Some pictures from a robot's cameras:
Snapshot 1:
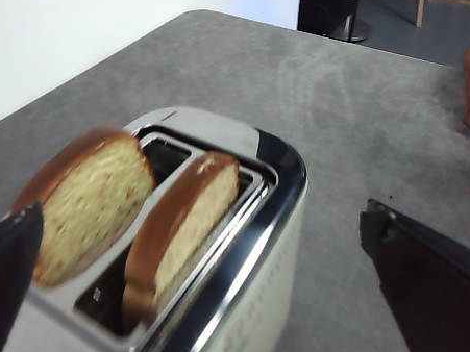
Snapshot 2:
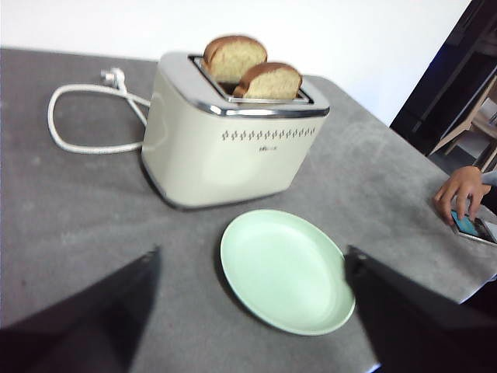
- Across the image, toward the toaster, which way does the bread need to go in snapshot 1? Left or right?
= right
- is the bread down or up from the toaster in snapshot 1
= up
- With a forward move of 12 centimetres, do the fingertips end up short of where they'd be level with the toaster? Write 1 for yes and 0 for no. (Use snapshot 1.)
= 0
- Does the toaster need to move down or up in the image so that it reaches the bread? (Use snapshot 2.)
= up
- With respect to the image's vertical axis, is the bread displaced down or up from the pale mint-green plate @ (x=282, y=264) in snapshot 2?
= up
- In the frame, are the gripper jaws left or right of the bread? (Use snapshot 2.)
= right
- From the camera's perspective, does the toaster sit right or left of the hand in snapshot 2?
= left
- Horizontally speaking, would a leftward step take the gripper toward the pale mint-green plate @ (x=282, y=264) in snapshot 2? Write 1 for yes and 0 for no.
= 0
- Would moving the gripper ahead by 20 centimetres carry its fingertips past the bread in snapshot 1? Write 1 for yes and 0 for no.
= 1
